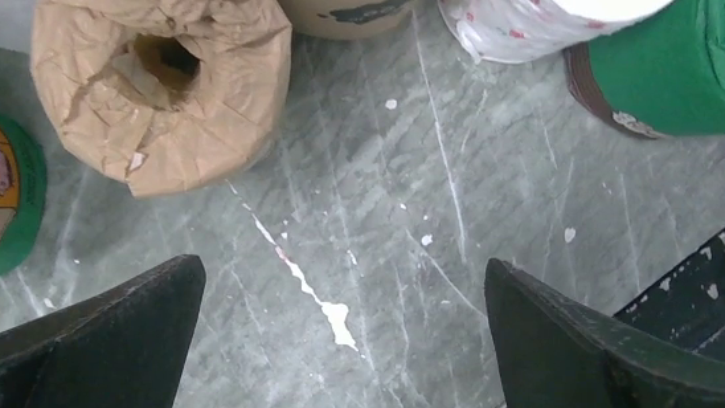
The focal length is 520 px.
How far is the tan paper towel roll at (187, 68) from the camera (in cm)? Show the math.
Actual span ≈ 10.0 cm
Opposite edges: (32, 68), (289, 68)
Span in pixels = 289 - 32 = 257 px
Depth = focal length × actual span / span in pixels = 520 × 10.0 / 257 = 20.2 cm
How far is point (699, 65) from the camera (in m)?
0.257
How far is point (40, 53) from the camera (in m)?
0.199
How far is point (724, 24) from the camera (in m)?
0.247
